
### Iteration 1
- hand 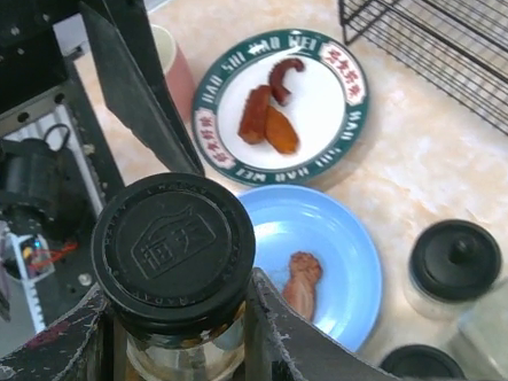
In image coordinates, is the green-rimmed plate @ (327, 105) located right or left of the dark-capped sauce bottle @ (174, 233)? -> right
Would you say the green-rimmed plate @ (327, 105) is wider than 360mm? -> No.
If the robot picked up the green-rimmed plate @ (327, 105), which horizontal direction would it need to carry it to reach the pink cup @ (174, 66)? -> left

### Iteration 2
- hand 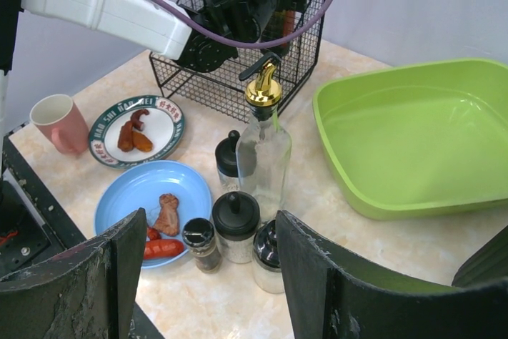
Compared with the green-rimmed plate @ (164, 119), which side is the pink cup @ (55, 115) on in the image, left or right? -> left
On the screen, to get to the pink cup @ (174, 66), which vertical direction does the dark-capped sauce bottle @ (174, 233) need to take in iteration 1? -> up
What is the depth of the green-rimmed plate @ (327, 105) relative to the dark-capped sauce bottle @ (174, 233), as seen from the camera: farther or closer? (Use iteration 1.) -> farther
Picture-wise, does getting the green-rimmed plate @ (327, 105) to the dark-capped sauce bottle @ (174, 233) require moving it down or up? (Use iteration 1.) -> down
